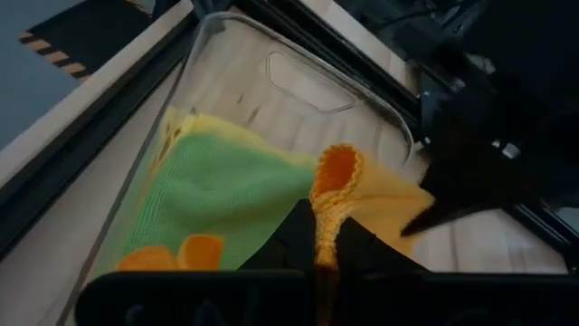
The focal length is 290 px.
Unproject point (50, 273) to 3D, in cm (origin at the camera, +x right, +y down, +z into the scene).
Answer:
(-13.3, 5.9, 16.0)

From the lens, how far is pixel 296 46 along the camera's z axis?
1.213 feet

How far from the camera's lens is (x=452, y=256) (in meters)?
0.338

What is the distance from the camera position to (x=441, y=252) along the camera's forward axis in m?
0.331

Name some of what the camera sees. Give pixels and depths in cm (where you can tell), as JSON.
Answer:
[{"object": "orange towel", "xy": [330, 196], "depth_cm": 9.9}, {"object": "folded green towel", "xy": [217, 189]}]

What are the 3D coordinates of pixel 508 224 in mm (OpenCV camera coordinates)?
(330, 88, 440)

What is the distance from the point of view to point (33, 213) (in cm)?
16.7

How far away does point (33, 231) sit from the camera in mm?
164

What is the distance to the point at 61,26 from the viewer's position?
3.703 feet

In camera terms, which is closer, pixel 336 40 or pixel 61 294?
pixel 61 294

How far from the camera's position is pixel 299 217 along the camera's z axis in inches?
3.49

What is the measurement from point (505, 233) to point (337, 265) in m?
0.467

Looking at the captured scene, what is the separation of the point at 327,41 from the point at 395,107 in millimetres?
137

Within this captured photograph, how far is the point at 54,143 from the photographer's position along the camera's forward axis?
0.187 metres

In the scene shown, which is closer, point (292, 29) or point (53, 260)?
point (53, 260)

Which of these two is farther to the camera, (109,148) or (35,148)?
(109,148)

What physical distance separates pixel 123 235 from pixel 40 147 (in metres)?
0.076

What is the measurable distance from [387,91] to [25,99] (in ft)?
3.961
